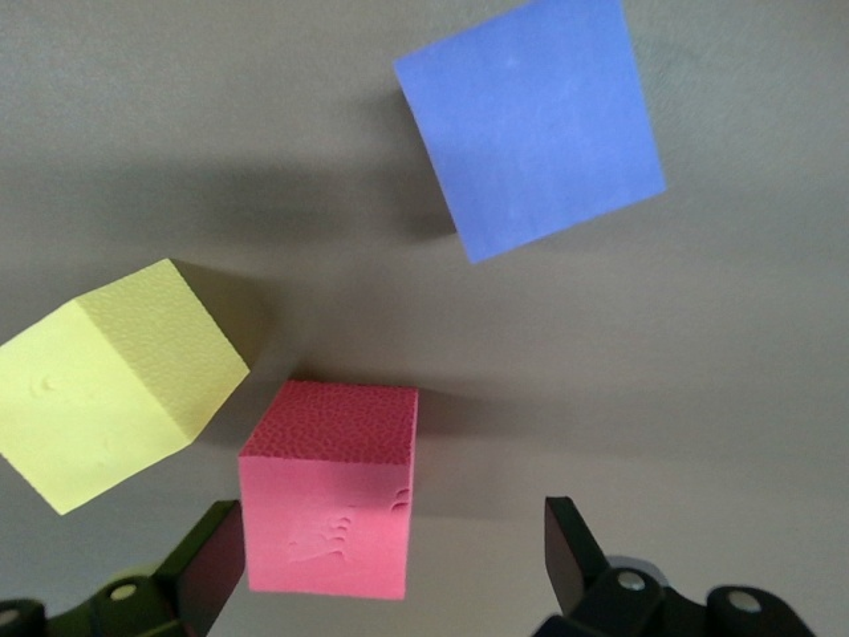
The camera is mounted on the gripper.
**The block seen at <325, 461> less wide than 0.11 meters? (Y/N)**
Y

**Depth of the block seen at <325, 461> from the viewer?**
0.179 meters from the camera.

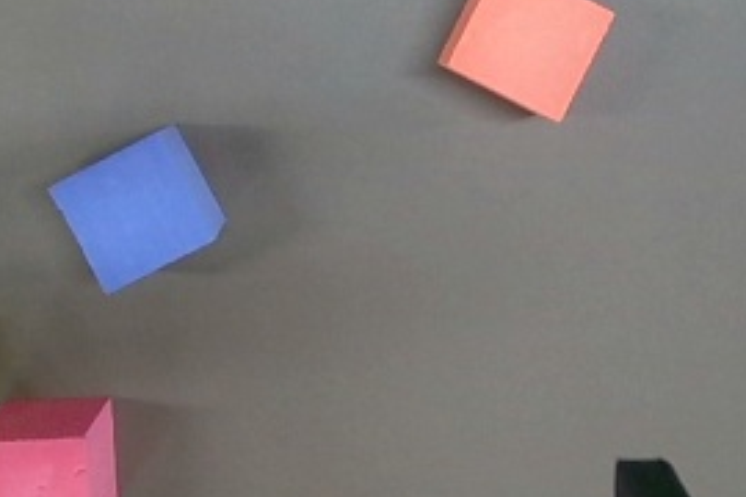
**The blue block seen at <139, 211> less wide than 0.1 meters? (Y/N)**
Y

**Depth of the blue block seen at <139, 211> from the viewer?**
0.519 meters from the camera.

